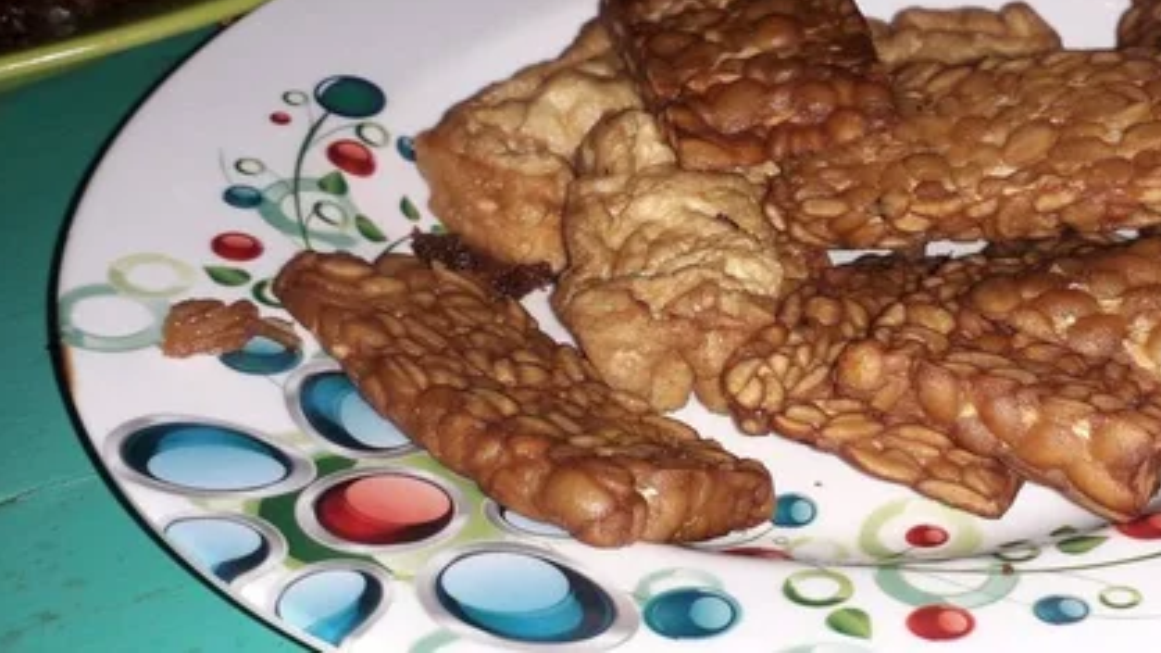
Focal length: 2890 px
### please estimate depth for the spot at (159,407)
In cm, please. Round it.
approximately 37 centimetres

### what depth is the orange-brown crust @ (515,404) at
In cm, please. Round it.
approximately 38 centimetres

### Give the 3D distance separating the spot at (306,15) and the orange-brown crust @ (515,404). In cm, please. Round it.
approximately 10 centimetres

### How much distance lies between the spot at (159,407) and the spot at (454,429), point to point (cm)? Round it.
approximately 4 centimetres

